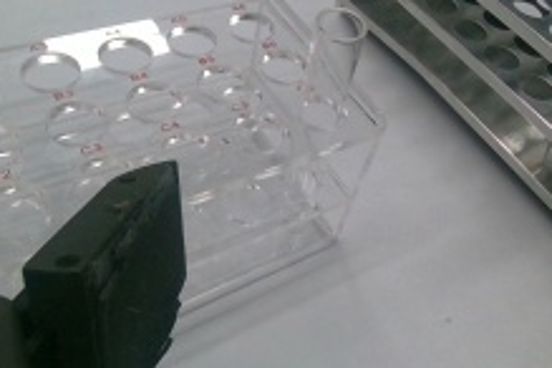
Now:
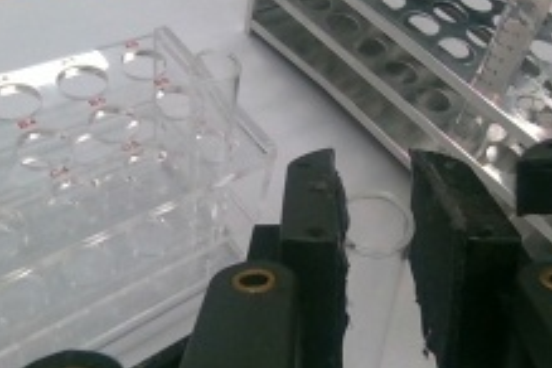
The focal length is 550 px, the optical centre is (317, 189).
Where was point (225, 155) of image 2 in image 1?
[333, 123]
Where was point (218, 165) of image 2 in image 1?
[325, 133]
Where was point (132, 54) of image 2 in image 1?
[238, 17]
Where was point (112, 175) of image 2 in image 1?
[220, 134]
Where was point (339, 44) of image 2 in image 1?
[438, 24]
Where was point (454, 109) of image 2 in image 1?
out of view
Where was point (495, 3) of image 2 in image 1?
out of view
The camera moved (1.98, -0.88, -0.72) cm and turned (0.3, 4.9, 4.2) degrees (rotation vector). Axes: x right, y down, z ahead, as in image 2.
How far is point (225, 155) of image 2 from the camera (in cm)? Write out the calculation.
Same point in image 1: (333, 123)
Lens distortion: small
Corrected for the turn = (333, 123) rotated by (-0.3, -4.9, -4.2) degrees = (281, 127)
Shift in x = 281 - 225 = 56 px
Pixels from centre = 281 - 317 = -36 px
Depth = (focal length * move right - pixels from centre * move ahead) / shift = (550 * 1.98 - (-36) * (-0.72)) / 56 = (1089 - 25.92) / 56 = 1063.08 / 56 = 19.0 cm
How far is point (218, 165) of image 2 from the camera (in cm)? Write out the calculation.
Same point in image 1: (325, 133)
Lens distortion: small
Corrected for the turn = (325, 133) rotated by (-0.3, -4.9, -4.2) degrees = (274, 137)
Shift in x = 274 - 218 = 56 px
Pixels from centre = 274 - 317 = -43 px
Depth = (focal length * move right - pixels from centre * move ahead) / shift = (550 * 1.98 - (-43) * (-0.72)) / 56 = (1089 - 30.96) / 56 = 1058.04 / 56 = 18.9 cm
